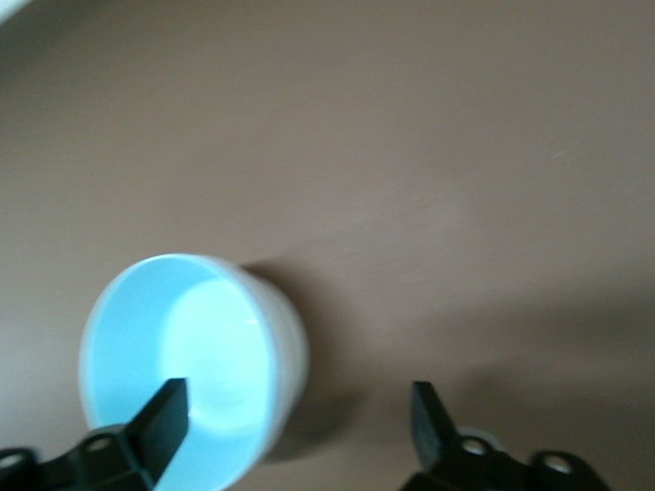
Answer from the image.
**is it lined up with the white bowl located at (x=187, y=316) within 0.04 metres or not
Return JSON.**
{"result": false}

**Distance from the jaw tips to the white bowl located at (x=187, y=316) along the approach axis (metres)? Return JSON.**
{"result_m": 0.086}

